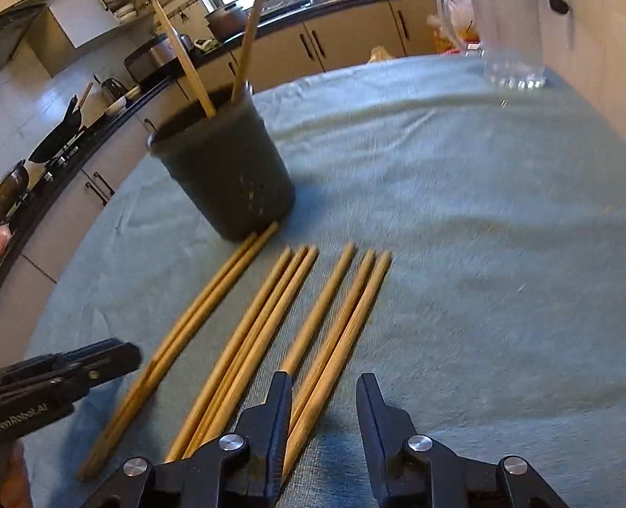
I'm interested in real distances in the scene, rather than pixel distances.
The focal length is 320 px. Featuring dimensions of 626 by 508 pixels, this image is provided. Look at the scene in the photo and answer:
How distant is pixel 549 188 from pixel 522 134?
0.075 meters

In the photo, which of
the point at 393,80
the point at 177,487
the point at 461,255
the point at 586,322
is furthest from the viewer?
the point at 393,80

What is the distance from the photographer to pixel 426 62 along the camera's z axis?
37.7cm

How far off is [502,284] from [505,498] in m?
0.118

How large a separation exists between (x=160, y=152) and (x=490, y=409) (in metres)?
0.230

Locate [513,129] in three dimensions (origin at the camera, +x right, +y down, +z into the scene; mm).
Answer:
(170, -114, 222)

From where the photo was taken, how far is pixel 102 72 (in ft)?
4.663

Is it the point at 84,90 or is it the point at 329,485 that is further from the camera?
the point at 84,90

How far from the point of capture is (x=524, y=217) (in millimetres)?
164

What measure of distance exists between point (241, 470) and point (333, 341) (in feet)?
0.323

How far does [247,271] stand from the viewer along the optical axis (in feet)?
0.716

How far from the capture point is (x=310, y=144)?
303 mm

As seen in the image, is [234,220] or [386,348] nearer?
[386,348]

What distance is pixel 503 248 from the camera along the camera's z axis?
157 millimetres

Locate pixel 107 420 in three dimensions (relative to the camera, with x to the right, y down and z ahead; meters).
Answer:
(-0.156, 0.117, 0.177)

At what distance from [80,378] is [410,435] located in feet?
0.543

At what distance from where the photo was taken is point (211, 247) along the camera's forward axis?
0.253 meters

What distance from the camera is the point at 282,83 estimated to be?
1.347 m

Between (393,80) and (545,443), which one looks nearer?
(545,443)

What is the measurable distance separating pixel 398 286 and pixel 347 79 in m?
0.361

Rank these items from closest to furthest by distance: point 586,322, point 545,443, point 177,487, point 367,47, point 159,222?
point 177,487 < point 545,443 < point 586,322 < point 159,222 < point 367,47

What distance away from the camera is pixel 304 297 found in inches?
7.31

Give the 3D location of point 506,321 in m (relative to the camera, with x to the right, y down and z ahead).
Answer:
(0.093, 0.030, 0.131)
